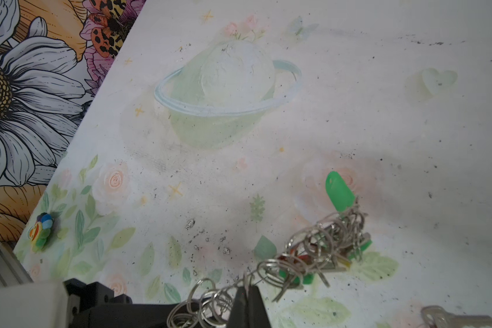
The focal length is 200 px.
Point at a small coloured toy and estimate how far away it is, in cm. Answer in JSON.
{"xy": [41, 232], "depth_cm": 36.7}
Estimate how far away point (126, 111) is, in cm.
39.7
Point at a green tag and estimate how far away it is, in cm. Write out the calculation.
Location: (338, 191)
Endpoints: (328, 196), (347, 185)
Apparent span = √((347 - 328)² + (196 - 185)²) = 22 px
Physical span ≈ 2.5 cm
Distance = focal length × physical span / apparent span = 200 × 2.5 / 22 = 22.7 cm
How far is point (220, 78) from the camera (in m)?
0.339
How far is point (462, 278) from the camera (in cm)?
18.9
